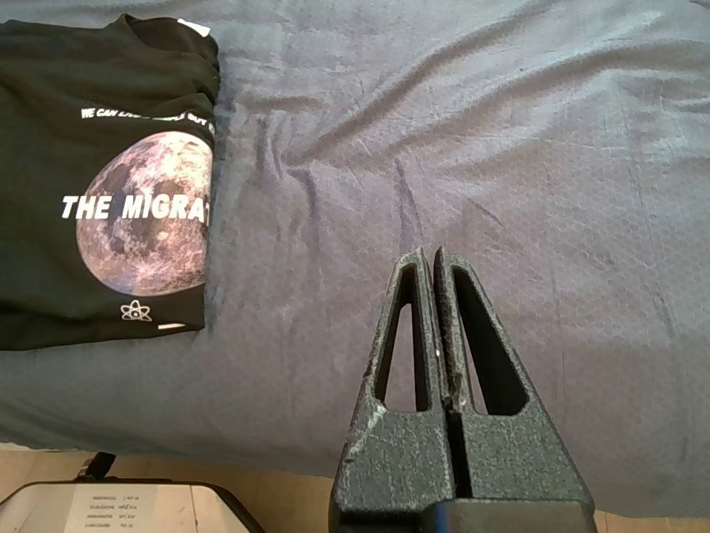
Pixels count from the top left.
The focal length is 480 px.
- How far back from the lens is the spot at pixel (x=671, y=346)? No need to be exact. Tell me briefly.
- Approximately 32 cm.
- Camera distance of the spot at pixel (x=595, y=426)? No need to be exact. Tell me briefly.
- Roughly 31 cm from the viewpoint.
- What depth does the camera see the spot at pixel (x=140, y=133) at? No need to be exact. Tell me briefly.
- Depth: 40 cm.
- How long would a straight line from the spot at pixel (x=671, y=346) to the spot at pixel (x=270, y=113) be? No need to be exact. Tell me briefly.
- ~38 cm
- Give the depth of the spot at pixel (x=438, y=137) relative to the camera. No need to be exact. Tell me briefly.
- It's about 42 cm away.
